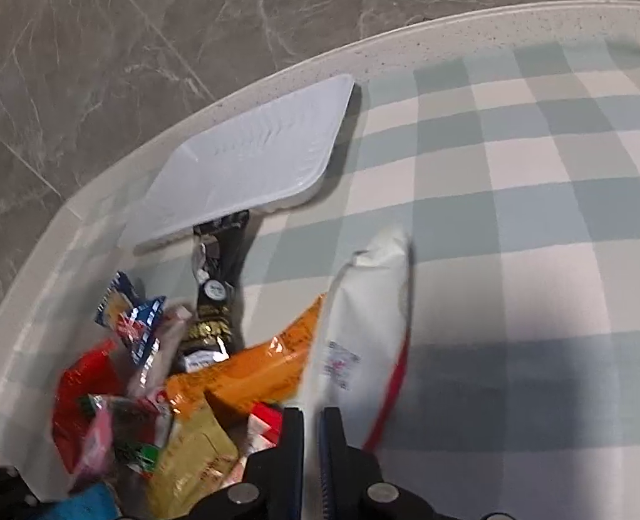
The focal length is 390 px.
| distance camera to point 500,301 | 0.183 metres |
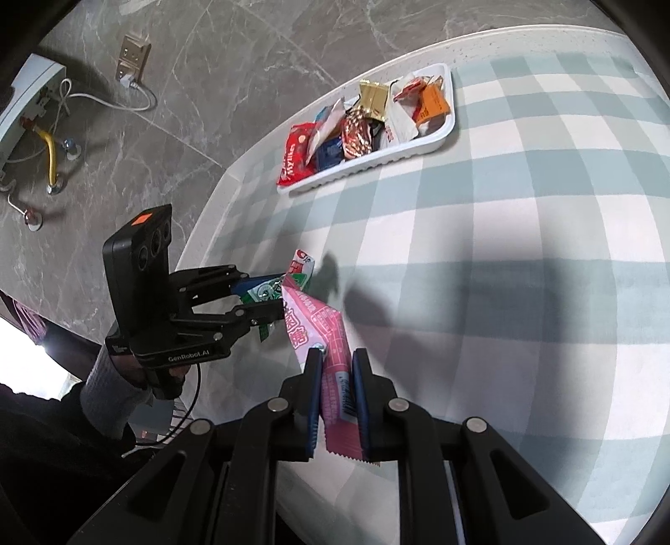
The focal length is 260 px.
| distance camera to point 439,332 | 0.160 metres |
